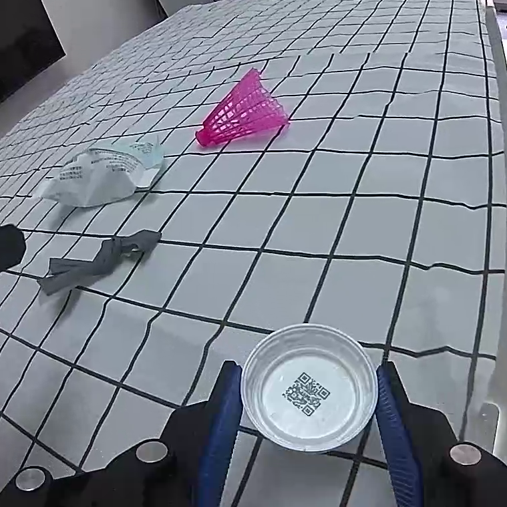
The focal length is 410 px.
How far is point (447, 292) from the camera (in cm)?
17.2
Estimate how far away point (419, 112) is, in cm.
27.7
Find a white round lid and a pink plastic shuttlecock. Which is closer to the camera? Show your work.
White round lid: at (306, 379), depth: about 12.6 cm
Pink plastic shuttlecock: at (247, 110), depth: about 28.1 cm
Compare the depths: 12.6 < 28.1
Answer: white round lid
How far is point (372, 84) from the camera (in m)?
0.33
